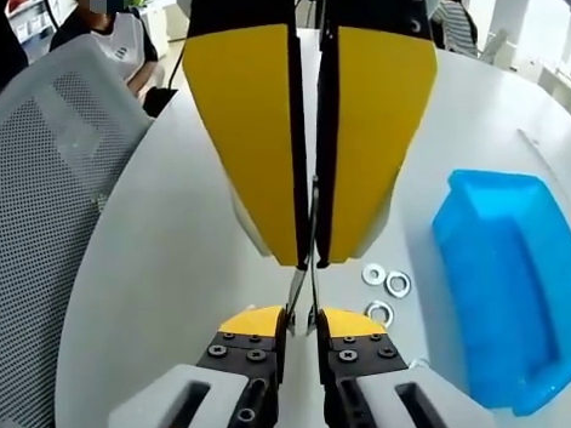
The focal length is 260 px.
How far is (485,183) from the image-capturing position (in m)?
0.149

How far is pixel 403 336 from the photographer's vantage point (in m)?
0.134

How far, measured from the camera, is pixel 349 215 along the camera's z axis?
0.153 feet

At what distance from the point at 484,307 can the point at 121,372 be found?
0.226 metres

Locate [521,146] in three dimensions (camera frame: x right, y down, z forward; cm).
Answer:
(36.2, -9.6, 25.7)

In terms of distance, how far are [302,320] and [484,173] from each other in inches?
6.45

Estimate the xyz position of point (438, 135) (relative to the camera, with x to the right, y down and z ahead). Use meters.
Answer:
(0.184, -0.093, 0.259)

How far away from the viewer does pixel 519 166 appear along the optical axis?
0.228 meters

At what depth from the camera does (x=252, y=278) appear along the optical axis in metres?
0.163

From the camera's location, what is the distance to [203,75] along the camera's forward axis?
0.039 meters

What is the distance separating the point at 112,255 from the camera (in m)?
0.170

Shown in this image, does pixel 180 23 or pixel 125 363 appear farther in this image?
pixel 180 23

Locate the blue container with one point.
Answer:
[517,285]

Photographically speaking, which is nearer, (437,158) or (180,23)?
(437,158)

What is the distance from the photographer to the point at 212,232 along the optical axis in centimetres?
18.5

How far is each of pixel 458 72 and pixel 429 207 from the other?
48.5cm

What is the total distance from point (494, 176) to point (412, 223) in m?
0.077

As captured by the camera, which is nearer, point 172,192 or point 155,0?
point 172,192
